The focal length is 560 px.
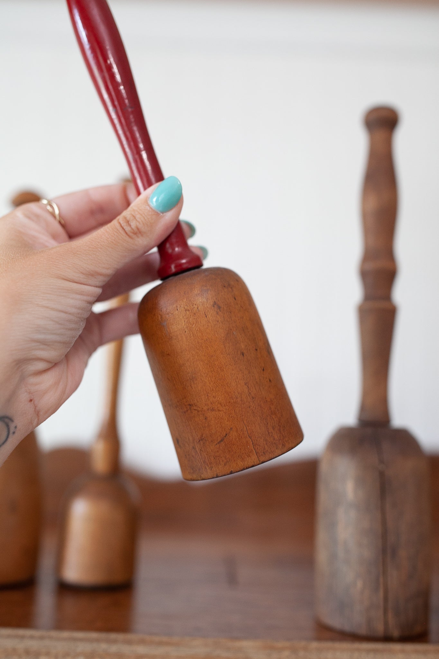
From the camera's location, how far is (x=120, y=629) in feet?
1.46

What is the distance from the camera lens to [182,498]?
844 millimetres

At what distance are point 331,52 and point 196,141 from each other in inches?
11.5

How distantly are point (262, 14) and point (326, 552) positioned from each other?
0.92 metres

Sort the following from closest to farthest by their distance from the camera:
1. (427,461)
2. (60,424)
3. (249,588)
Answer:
1. (427,461)
2. (249,588)
3. (60,424)

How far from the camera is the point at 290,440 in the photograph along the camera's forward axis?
354mm

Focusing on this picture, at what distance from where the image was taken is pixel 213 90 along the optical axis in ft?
3.33

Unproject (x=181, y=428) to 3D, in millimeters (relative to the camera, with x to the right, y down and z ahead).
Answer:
(-25, 64, 362)

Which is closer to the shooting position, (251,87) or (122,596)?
(122,596)

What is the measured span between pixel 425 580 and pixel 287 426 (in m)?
0.23

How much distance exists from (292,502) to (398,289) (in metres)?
0.40

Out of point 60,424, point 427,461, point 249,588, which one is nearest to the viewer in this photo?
point 427,461

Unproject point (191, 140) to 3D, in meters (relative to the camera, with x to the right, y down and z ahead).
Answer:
(-0.05, -0.34, 1.00)

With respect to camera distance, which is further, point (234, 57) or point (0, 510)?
point (234, 57)

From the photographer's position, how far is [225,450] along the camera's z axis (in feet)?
1.13

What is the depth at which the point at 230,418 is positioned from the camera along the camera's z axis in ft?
1.13

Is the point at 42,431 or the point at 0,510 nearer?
the point at 0,510

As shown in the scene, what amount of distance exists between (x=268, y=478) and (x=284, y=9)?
814mm

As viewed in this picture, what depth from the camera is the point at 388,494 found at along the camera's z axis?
471 millimetres

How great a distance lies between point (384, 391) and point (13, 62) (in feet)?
3.02

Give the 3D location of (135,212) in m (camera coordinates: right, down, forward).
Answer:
(-0.05, -0.08, 0.36)

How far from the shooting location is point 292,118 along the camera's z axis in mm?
1001

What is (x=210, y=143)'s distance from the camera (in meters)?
1.00
